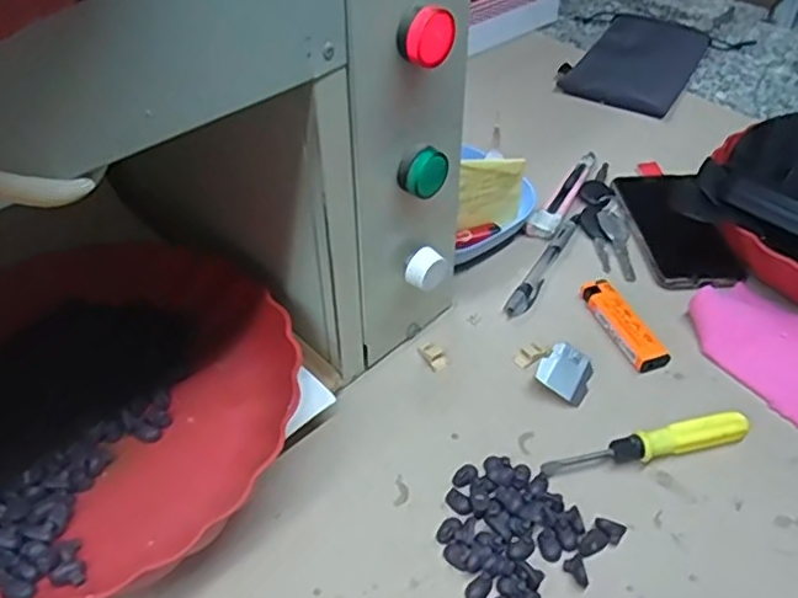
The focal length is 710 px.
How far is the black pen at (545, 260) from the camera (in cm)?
54.4
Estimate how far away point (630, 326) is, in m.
0.49
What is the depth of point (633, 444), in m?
0.41
